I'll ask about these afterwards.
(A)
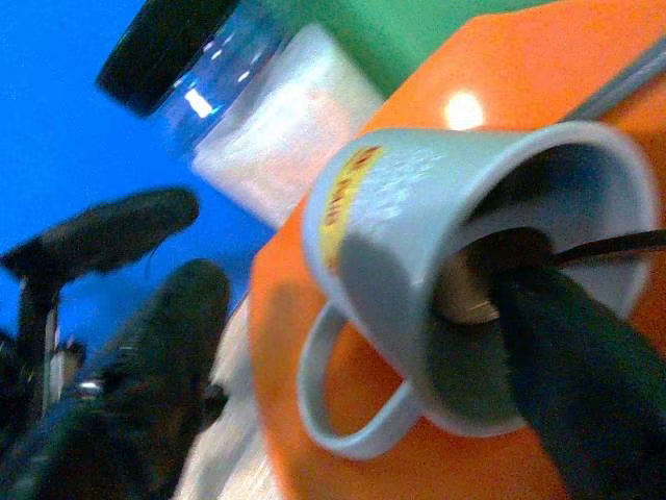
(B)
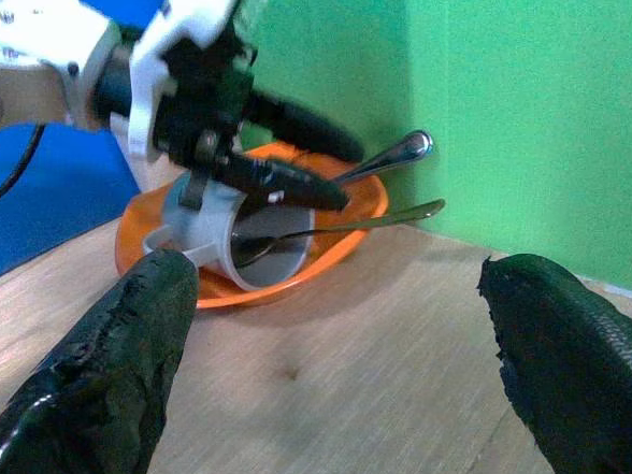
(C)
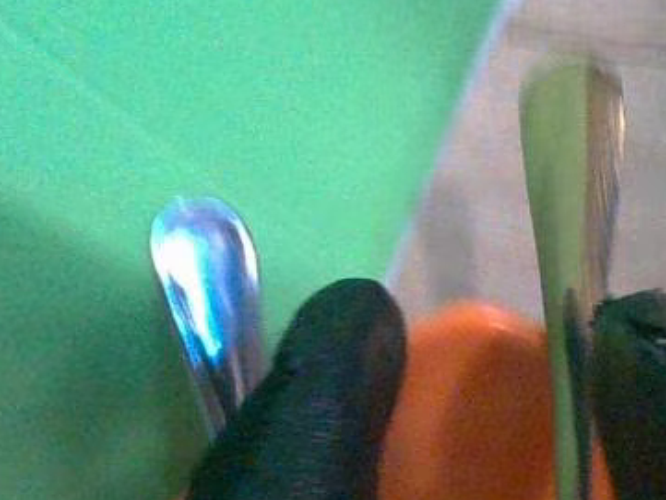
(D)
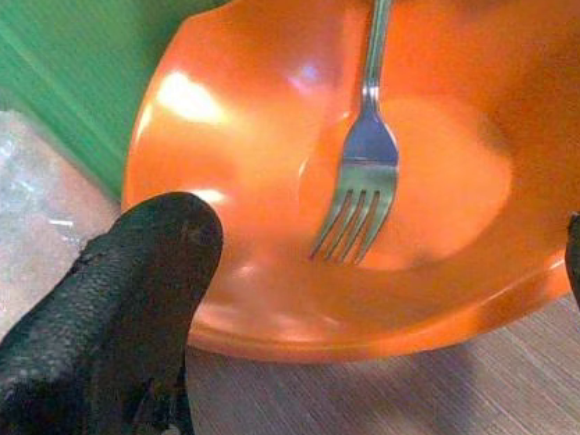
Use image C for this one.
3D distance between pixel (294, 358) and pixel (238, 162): 5.0 inches
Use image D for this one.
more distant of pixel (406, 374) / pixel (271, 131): pixel (271, 131)
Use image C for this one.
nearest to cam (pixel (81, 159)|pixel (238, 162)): pixel (81, 159)
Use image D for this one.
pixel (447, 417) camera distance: 7.1 inches
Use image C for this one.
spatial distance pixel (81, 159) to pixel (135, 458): 2.9 inches
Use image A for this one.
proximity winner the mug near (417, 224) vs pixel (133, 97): the mug near (417, 224)
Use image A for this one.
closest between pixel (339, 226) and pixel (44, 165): pixel (339, 226)
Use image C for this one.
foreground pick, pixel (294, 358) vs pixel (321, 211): pixel (294, 358)
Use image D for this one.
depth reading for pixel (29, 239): 7.4 inches
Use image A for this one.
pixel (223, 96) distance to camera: 8.3 inches
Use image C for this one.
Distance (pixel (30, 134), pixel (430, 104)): 5.5 inches
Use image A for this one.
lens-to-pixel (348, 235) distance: 4.8 inches
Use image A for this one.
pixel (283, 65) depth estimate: 8.0 inches
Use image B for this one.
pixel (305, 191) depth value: 9.4 inches
